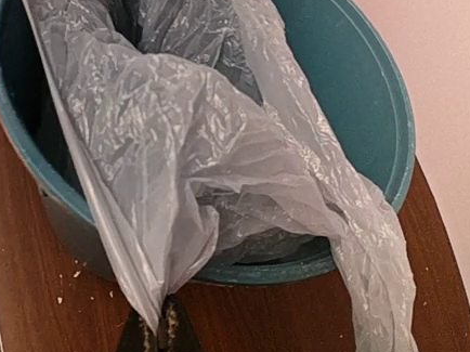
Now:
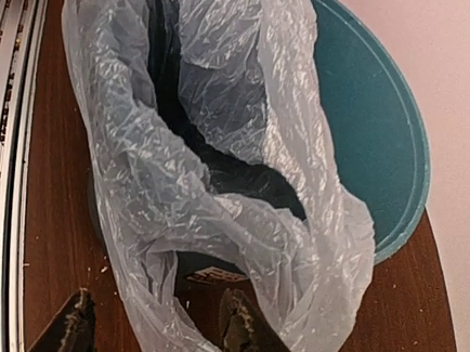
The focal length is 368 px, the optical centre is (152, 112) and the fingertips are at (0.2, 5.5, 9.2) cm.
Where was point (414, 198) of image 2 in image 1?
[401, 151]
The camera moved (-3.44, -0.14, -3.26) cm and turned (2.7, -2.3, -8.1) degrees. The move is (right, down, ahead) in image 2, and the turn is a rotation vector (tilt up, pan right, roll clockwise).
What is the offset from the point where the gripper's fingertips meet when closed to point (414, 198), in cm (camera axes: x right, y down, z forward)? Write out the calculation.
Same point in image 1: (401, 151)
Lens distortion: too large to triangulate
Estimated depth ≈ 19.1 cm
Right of the camera ≈ 16.8 cm
Down from the camera ≈ 5.6 cm
From the fingertips = (right, down, depth) − fingertips = (16.8, 5.6, 19.1) − (0.2, 5.5, 9.2) = (16.6, 0.1, 9.9) cm
If I closed now, would that point be between the fingertips? no
